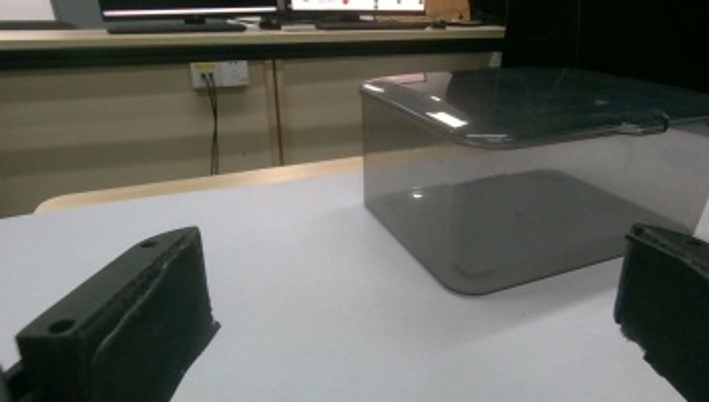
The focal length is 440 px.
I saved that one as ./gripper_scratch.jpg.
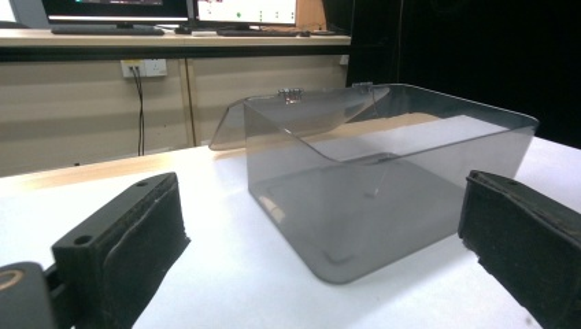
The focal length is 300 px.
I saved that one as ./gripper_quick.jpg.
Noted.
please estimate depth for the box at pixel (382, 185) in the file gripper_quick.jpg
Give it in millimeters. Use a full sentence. The camera sees the box at pixel (382, 185) in the file gripper_quick.jpg at a depth of 190 mm.
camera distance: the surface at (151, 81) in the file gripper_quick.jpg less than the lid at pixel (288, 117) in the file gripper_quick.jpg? No.
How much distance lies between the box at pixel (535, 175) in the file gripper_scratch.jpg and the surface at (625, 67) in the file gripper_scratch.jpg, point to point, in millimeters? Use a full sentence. A straight line from the box at pixel (535, 175) in the file gripper_scratch.jpg to the surface at (625, 67) in the file gripper_scratch.jpg would be 1424 mm long.
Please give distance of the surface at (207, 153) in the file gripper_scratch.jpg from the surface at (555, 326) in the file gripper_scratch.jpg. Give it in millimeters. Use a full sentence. Going straight from the surface at (207, 153) in the file gripper_scratch.jpg to the surface at (555, 326) in the file gripper_scratch.jpg covers 1377 mm.
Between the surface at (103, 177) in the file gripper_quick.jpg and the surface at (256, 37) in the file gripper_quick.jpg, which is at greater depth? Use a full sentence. Comparing the surface at (103, 177) in the file gripper_quick.jpg with the surface at (256, 37) in the file gripper_quick.jpg, the object at greater depth is the surface at (256, 37) in the file gripper_quick.jpg.
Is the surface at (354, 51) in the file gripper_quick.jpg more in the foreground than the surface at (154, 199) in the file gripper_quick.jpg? No.
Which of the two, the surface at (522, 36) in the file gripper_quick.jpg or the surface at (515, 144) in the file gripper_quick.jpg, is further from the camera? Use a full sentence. Checking the surface at (522, 36) in the file gripper_quick.jpg against the surface at (515, 144) in the file gripper_quick.jpg, the farther from the camera turns out to be the surface at (522, 36) in the file gripper_quick.jpg.
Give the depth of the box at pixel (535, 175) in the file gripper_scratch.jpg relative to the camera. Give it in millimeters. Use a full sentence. Measured from the camera, the box at pixel (535, 175) in the file gripper_scratch.jpg is 239 mm away.
